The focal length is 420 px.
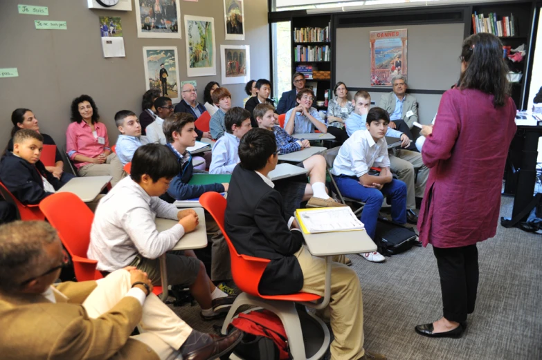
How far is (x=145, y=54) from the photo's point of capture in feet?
17.6

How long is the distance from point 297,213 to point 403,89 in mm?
4540

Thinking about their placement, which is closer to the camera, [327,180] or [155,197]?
[155,197]

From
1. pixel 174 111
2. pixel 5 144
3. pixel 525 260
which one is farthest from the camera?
pixel 174 111

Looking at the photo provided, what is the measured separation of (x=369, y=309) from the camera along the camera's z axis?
2730 mm

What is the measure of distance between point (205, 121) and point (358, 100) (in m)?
1.99

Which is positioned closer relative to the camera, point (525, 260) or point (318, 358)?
point (318, 358)

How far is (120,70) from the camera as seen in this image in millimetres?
5109

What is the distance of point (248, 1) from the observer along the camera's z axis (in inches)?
279

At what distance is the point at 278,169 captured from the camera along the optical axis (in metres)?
3.34

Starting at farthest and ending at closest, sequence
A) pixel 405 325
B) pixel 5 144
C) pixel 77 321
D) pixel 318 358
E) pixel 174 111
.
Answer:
1. pixel 174 111
2. pixel 5 144
3. pixel 405 325
4. pixel 318 358
5. pixel 77 321

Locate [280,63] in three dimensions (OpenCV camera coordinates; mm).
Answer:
(181, -2186, 7887)

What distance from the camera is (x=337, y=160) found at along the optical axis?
3.84 m

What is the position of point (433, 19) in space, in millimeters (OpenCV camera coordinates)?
(2357, -2337, 6113)

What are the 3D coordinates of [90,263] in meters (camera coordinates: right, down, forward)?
(-0.84, 0.39, 1.97)

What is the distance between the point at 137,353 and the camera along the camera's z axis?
4.97ft

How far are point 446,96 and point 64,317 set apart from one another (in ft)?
6.18

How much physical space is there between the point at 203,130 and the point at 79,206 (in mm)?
3458

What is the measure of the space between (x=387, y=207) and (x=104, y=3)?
12.7 feet

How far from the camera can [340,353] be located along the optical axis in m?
2.08

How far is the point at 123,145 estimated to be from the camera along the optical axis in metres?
3.79

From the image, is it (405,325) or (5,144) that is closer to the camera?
(405,325)

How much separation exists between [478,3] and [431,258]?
165 inches
